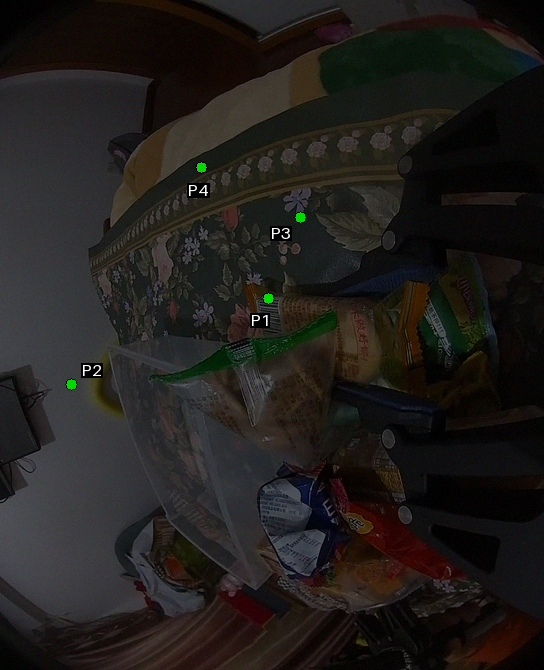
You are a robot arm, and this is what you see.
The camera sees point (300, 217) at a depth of 137 mm.
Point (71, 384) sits 1005 mm from the camera.
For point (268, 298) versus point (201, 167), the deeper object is point (201, 167).
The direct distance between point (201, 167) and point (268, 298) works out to 143 mm.
